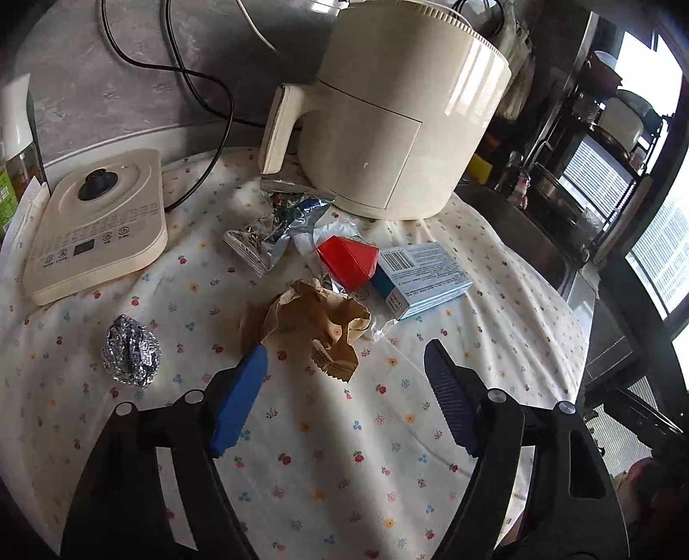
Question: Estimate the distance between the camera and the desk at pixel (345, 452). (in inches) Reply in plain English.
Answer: Judging by eye, the desk at pixel (345, 452) is 5.4 inches from the camera.

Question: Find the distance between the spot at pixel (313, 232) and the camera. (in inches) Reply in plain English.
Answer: The spot at pixel (313, 232) appears at a camera distance of 8.3 inches.

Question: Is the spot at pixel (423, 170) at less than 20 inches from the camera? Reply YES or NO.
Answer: YES

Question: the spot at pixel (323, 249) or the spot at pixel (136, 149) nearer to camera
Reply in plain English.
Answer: Between the spot at pixel (323, 249) and the spot at pixel (136, 149), the one closer to the camera is the spot at pixel (323, 249).

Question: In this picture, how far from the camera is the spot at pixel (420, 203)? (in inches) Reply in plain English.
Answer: The spot at pixel (420, 203) appears at a camera distance of 12.3 inches.

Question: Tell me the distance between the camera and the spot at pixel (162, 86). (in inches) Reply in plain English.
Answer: Looking through the camera, the spot at pixel (162, 86) is about 8.8 inches away.

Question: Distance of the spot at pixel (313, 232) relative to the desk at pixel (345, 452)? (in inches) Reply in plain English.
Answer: distance from the desk at pixel (345, 452) to the spot at pixel (313, 232) is roughly 6.4 inches

